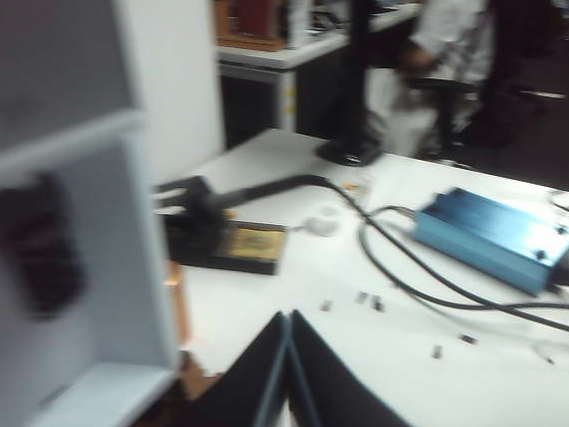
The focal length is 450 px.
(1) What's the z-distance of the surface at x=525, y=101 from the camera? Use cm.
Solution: 303 cm
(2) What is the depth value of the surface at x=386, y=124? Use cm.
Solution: 191 cm
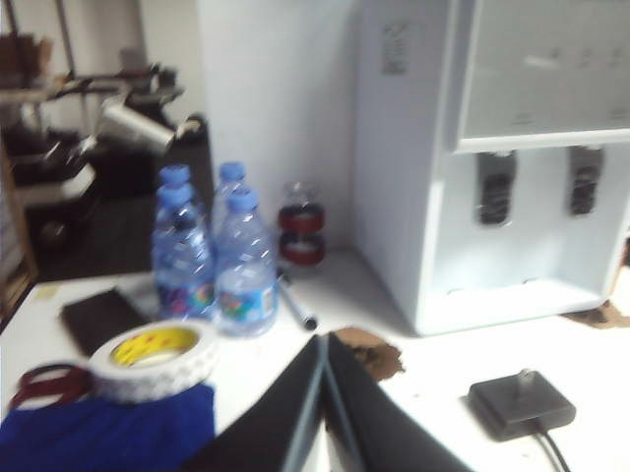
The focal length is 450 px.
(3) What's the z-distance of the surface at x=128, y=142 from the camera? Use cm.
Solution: 353 cm
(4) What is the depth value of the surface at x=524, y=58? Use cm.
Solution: 37 cm
